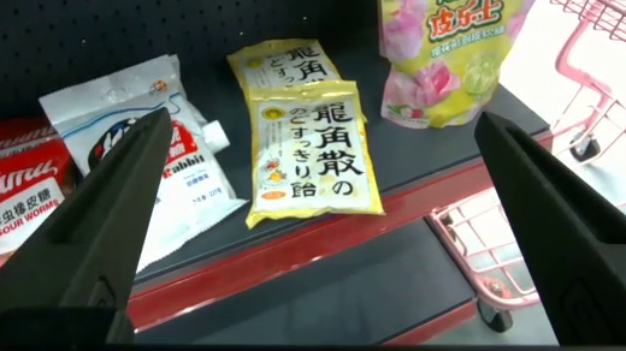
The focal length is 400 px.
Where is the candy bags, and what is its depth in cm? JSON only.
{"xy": [316, 147], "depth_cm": 41.9}
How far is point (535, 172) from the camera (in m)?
0.099
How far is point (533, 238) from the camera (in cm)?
9.8
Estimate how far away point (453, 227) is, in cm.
78.5
